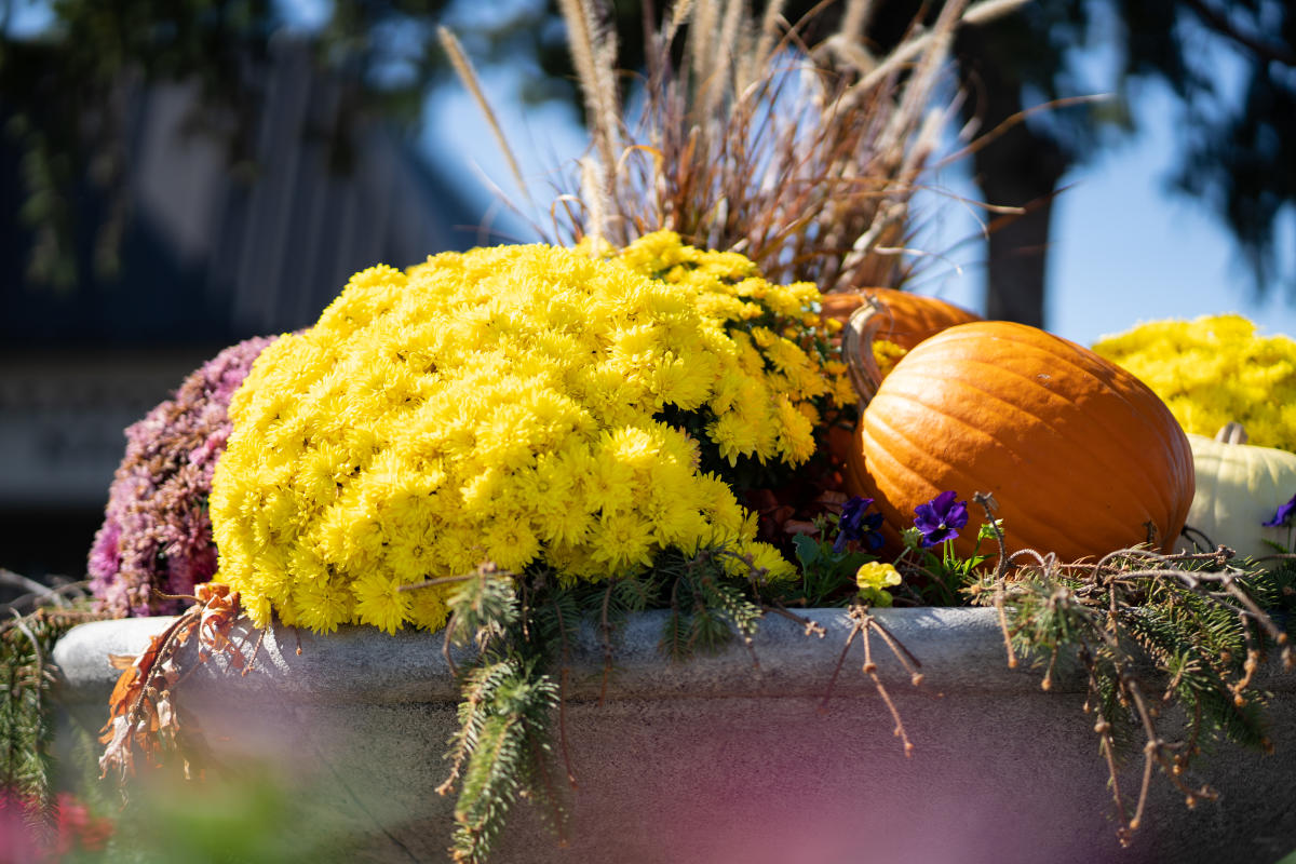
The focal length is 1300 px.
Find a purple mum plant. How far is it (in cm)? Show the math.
Location: (169, 493)
Endpoints: (122, 615), (228, 348)
Size in pixels = √((228 - 122)² + (615 - 348)²) = 287 px
Physical size ≈ 24.4 cm
Depth = focal length · physical size / size in pixels = 1300 · 24.4 / 287 = 110.5 cm
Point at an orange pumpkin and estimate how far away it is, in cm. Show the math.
Location: (1023, 441)
Endpoints: (867, 404), (1191, 482)
Size in pixels = √((1191 - 867)² + (482 - 404)²) = 333 px
Physical size ≈ 24.3 cm
Depth = focal length · physical size / size in pixels = 1300 · 24.3 / 333 = 94.9 cm
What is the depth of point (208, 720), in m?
0.834
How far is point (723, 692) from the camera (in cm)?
73.5
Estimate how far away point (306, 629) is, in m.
0.810
